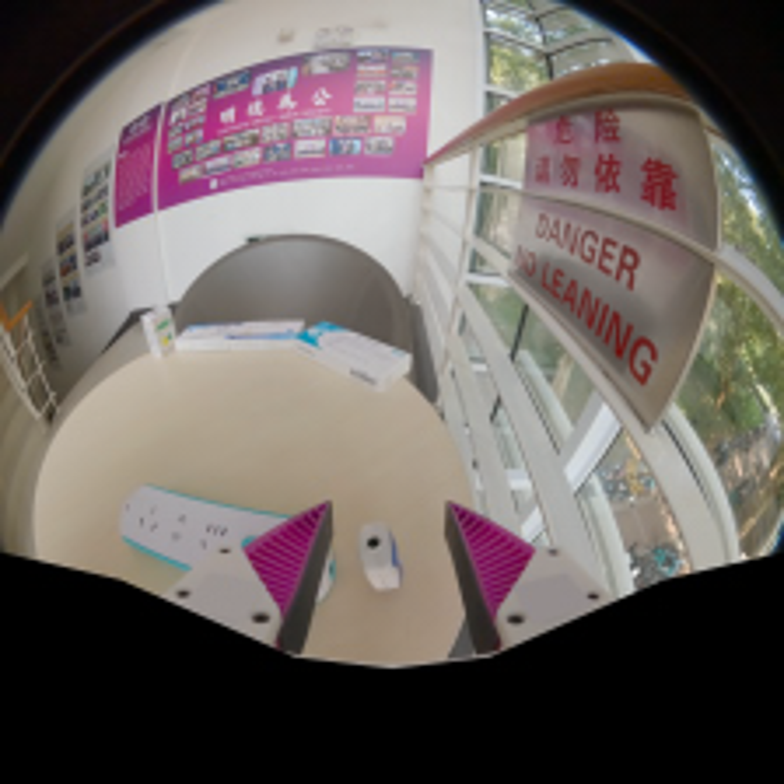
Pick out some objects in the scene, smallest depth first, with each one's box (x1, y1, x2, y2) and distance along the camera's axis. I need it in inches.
white power strip: [119, 486, 287, 567]; 6.7 in
white blue box: [294, 322, 413, 392]; 14.8 in
white blue box: [175, 322, 304, 350]; 16.9 in
gray chair: [175, 234, 413, 354]; 39.3 in

